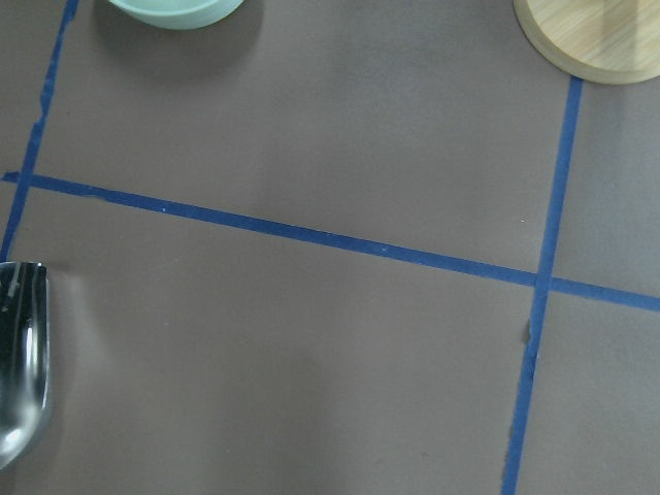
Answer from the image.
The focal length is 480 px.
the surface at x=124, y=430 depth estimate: 354 mm
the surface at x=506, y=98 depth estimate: 363 mm
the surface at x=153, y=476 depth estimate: 350 mm
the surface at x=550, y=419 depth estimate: 343 mm
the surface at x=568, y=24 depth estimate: 356 mm
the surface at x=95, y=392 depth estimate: 358 mm
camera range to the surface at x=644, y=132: 358 mm
